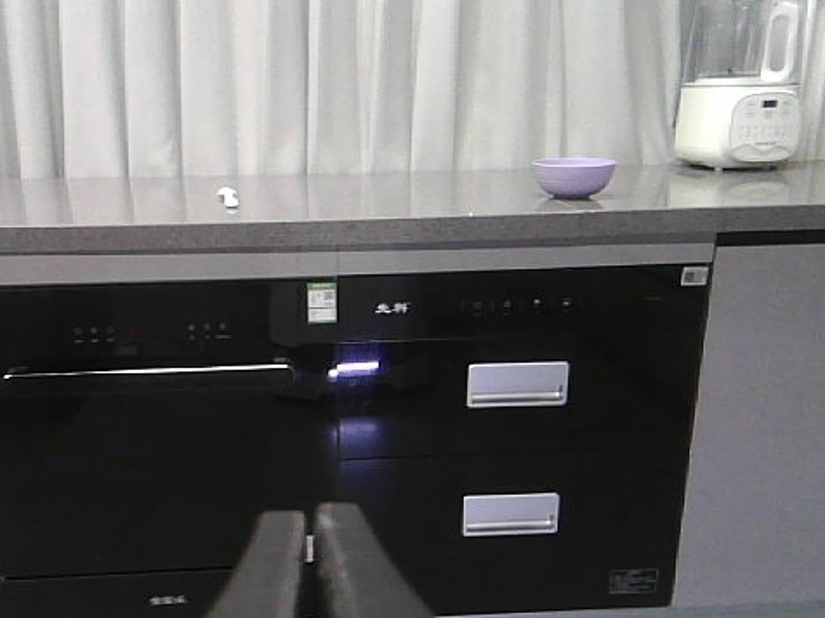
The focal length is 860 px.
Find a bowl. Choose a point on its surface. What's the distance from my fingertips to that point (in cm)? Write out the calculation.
Where the fingertips would meet: pixel (306, 563), depth ≈ 12.0 cm
Bowl: pixel (563, 176), depth ≈ 137.6 cm
Ahead = object depth − fingertip depth = 137.6 − 12.0 = 125.6 cm
Right of the fingertips ≈ 41.3 cm
Down from the fingertips ≈ -30.7 cm
Distance = √(ahead² + right² + down²) = √(125.6² + 41.3² + (-30.7)²) = 135.7 cm
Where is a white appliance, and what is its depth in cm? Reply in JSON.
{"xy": [742, 73], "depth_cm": 175.4}
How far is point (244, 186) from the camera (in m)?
1.661
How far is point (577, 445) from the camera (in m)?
1.429
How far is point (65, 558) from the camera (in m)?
1.443
